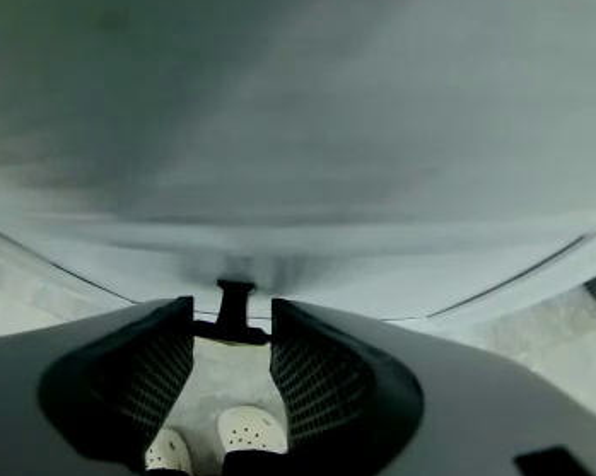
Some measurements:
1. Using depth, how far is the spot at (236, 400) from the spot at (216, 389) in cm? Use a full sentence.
The spot at (236, 400) and the spot at (216, 389) are 5.1 cm apart.
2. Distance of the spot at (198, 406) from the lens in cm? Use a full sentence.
As far as I can tell, the spot at (198, 406) is 53.8 cm from the camera.
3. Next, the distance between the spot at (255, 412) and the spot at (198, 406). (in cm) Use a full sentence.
Measured in 3D, the distance from the spot at (255, 412) to the spot at (198, 406) is 12.7 cm.
